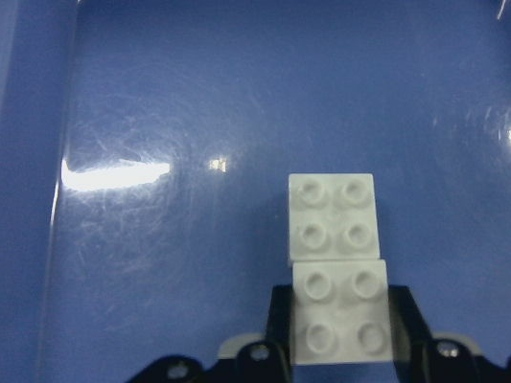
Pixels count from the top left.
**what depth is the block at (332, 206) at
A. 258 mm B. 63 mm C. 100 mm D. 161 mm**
D

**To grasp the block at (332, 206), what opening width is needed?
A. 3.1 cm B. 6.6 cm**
A

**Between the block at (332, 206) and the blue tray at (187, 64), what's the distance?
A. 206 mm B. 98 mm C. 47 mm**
B

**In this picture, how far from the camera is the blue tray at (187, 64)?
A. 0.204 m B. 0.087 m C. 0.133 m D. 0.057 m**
A

